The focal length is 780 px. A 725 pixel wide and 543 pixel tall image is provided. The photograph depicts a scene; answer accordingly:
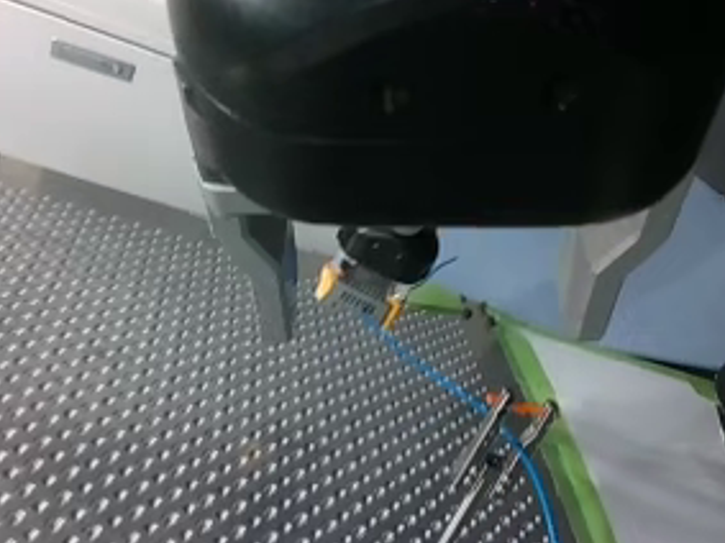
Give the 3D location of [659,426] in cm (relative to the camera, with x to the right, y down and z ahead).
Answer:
(31.0, 16.2, 80.8)

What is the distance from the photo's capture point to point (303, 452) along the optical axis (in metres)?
0.54

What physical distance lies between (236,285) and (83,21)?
626 mm

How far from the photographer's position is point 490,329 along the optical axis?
847mm

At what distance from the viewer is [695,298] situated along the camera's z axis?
106.6 centimetres

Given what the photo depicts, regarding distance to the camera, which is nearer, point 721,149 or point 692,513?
point 692,513

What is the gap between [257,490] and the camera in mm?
495

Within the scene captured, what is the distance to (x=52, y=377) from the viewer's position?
513mm

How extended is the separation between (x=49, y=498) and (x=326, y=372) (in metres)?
0.26

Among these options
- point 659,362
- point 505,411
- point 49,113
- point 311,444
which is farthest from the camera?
point 49,113

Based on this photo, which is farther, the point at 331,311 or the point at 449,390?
the point at 331,311

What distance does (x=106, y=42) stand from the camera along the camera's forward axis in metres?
1.15

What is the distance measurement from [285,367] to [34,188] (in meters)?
0.30

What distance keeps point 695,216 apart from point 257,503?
3.189 ft

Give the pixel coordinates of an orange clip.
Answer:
(531, 408)

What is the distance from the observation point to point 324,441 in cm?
56.6

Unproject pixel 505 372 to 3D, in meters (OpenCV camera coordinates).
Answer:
(0.143, 0.101, 0.772)

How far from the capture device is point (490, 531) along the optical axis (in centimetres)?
54.8

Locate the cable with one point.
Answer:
(449, 388)
